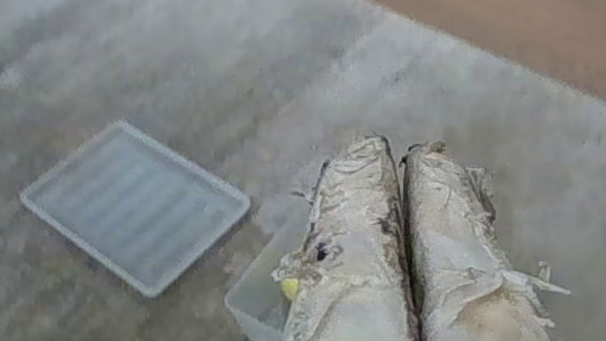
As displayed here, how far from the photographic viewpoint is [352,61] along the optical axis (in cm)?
112.2

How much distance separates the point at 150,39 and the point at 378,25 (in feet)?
1.225

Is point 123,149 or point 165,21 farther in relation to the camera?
point 165,21

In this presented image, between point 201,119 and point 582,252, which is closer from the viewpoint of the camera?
point 582,252

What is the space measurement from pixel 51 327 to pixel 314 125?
440 millimetres

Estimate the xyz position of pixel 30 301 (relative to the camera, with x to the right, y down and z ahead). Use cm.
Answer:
(-32.9, 15.9, 87.1)

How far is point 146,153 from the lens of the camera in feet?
3.341

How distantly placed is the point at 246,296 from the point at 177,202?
0.199 meters

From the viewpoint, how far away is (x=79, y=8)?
4.216ft

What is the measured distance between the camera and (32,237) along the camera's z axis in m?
0.939

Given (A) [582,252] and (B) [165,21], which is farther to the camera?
(B) [165,21]

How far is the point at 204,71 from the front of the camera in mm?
1135

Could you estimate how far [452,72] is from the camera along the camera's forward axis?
1.086m

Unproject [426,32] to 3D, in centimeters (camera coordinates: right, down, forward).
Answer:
(19.6, -21.9, 115.4)

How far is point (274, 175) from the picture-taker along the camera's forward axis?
97.3 cm

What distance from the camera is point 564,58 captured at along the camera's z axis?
1089 millimetres

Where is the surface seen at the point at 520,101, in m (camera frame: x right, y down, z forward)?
(0.314, -0.098, 1.028)

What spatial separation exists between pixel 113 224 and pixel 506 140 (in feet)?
1.768

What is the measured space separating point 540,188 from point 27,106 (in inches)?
30.11

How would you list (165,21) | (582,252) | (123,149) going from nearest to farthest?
(582,252) → (123,149) → (165,21)

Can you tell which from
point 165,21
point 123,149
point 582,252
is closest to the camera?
point 582,252

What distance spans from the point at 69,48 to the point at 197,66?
0.229 m

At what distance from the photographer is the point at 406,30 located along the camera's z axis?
1.164 metres
